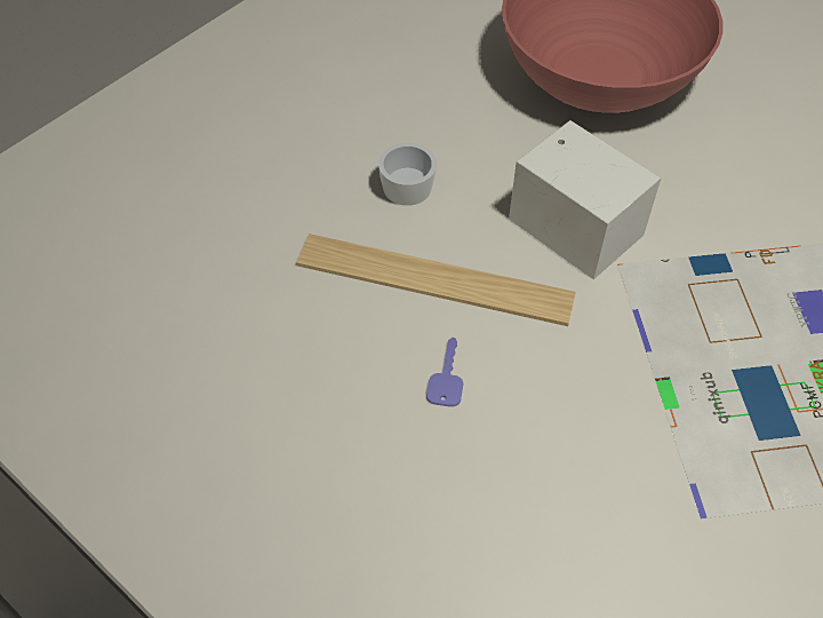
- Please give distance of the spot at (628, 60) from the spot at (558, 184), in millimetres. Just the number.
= 236
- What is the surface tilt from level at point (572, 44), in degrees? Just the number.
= 14
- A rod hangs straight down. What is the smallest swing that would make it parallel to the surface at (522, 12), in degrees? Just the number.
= 28
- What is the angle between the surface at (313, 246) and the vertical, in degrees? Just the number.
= 90
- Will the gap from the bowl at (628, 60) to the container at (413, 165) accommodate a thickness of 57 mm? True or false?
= True.
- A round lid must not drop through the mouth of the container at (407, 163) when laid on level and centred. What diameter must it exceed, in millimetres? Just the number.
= 38
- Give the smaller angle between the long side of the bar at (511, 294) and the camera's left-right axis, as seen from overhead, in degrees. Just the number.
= 15
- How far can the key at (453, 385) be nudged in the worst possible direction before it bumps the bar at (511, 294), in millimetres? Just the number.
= 33
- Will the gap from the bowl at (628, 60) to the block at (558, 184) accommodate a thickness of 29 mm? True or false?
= True.
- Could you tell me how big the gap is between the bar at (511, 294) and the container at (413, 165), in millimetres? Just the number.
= 50
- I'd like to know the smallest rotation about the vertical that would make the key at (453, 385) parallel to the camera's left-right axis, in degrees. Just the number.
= 81
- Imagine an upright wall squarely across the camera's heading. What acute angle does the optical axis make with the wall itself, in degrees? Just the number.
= 36
